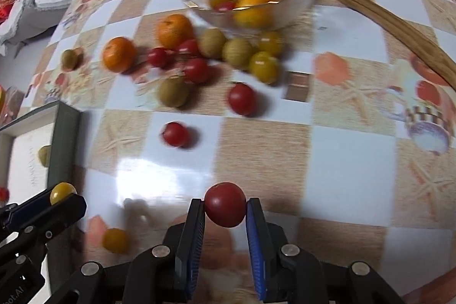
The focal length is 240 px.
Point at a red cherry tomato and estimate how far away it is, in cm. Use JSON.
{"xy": [225, 204], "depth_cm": 11.5}
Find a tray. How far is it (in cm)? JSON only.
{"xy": [27, 150], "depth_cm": 25.2}
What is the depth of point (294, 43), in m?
0.18
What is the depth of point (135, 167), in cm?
19.2
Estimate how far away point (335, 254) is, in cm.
13.2
